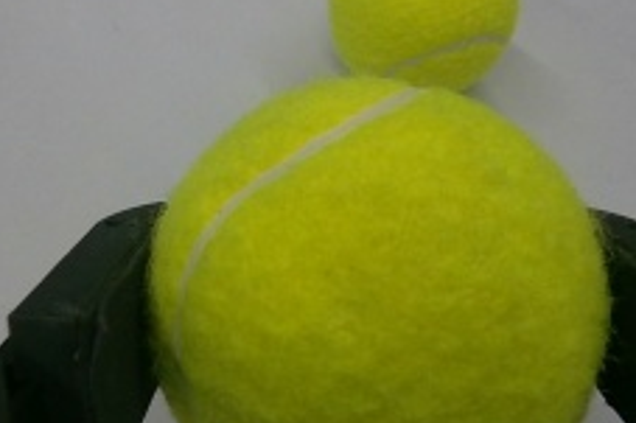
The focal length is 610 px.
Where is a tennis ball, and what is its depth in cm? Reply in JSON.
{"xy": [379, 301], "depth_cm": 6.6}
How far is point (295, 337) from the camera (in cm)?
6.7
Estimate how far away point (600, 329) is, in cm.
7.6
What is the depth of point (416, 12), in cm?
18.8
